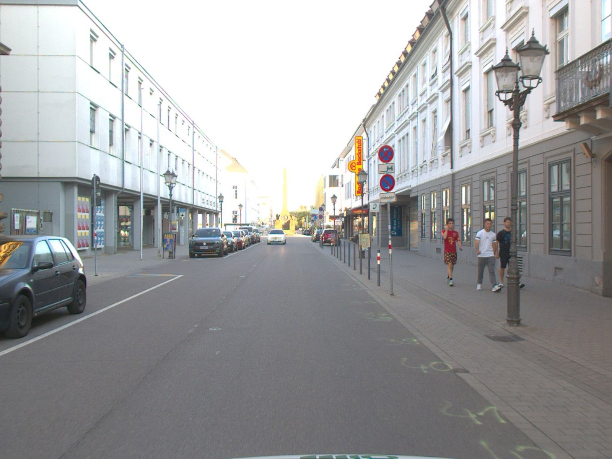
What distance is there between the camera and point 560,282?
54.3ft

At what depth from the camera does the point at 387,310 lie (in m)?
11.9

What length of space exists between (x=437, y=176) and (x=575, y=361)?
2363 cm

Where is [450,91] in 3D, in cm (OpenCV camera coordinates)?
(665, -608, 2836)

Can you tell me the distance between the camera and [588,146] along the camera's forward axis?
14.5 m

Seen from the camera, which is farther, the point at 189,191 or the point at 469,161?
the point at 189,191

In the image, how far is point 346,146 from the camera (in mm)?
76223

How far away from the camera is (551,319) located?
10.6 m

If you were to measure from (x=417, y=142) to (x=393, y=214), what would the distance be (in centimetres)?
1573

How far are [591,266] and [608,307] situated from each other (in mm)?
3034

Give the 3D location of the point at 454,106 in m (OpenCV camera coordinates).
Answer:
(6.65, -5.28, 27.54)

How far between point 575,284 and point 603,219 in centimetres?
212

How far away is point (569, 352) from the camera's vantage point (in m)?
8.01

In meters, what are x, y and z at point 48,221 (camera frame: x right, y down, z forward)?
(-11.76, -0.34, 28.37)

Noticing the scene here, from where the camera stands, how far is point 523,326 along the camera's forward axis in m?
10.1

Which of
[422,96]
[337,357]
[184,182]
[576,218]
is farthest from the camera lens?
[184,182]

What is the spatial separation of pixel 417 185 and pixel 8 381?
1222 inches

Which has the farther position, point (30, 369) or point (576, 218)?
point (576, 218)

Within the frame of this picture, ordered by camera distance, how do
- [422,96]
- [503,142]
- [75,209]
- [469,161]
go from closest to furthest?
[503,142] < [469,161] < [75,209] < [422,96]

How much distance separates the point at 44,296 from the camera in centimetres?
987

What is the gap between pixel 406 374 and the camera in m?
6.68

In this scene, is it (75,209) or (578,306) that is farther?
(75,209)

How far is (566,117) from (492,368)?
9.22 meters
